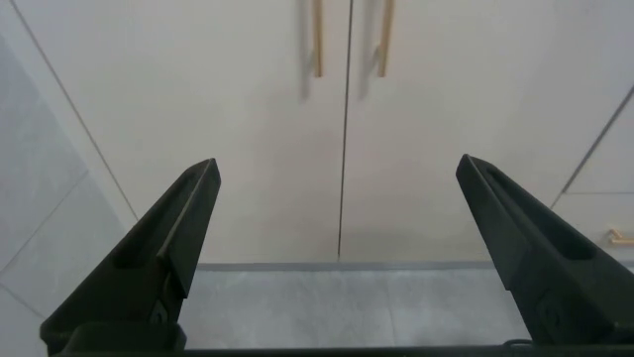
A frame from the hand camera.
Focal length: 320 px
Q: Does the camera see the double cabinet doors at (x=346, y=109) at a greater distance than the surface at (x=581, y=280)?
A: Yes
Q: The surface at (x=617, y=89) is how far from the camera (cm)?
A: 43.8cm
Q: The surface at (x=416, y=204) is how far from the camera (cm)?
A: 59.2cm
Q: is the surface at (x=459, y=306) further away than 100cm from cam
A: No
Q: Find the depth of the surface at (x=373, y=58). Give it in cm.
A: 40.9cm
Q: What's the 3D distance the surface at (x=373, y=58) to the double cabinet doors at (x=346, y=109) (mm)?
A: 81mm
